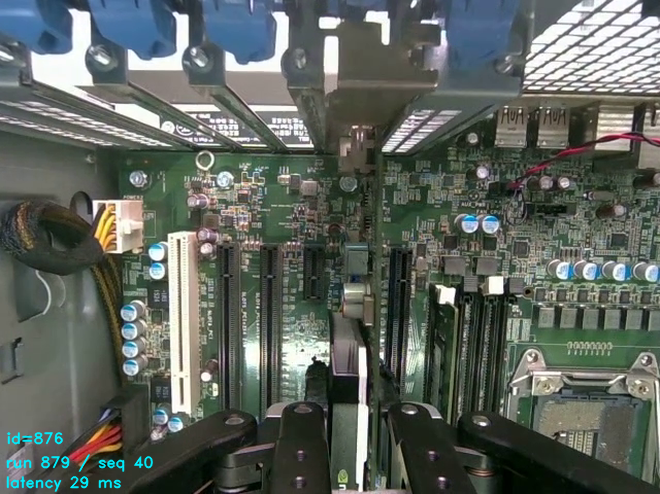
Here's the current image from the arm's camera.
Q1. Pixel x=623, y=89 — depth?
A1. 14.5 centimetres

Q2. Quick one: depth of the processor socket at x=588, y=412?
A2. 19.9 centimetres

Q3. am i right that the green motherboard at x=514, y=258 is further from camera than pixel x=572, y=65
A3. yep

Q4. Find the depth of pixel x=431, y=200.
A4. 19.1 centimetres

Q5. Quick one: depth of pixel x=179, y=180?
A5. 19.2 centimetres

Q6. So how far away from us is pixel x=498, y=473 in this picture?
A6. 9.2 centimetres

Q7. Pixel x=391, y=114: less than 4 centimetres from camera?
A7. nope

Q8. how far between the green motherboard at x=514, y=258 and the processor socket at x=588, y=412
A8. 8.7 centimetres

